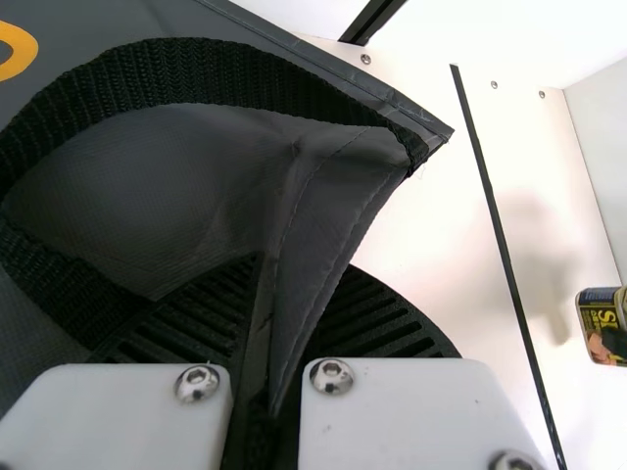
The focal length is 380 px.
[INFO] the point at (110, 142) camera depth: 23 cm
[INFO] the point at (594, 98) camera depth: 67 cm
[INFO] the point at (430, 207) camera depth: 46 cm
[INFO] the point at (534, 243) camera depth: 55 cm
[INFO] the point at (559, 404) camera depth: 49 cm
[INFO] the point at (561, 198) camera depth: 62 cm
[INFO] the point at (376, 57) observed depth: 48 cm
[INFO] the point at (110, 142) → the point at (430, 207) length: 35 cm
